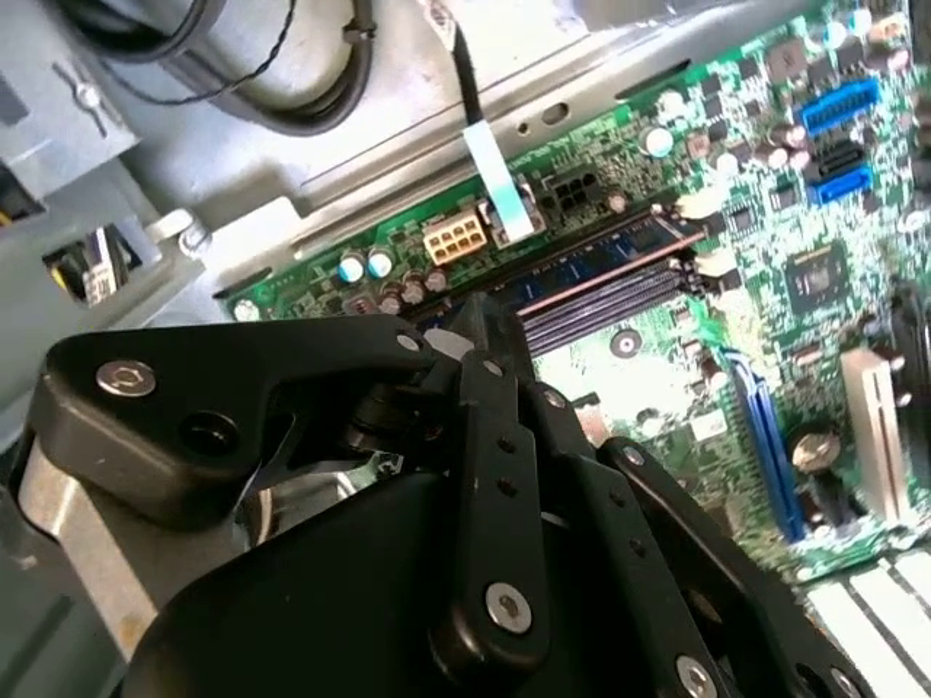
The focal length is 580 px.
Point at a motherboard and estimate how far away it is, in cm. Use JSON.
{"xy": [716, 282], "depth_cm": 18.8}
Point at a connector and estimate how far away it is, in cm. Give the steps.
Position in the image: (454, 239)
Edges: (427, 249), (482, 226)
Size in pixels = sqrt((482 - 427)^2 + (249 - 226)^2) = 60 px
Actual size: about 1.9 cm
Depth = focal length * actual size / size in pixels = 580 * 1.9 / 60 = 18.4 cm
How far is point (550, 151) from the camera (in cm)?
18.4
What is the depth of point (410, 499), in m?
0.081
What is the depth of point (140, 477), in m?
0.063
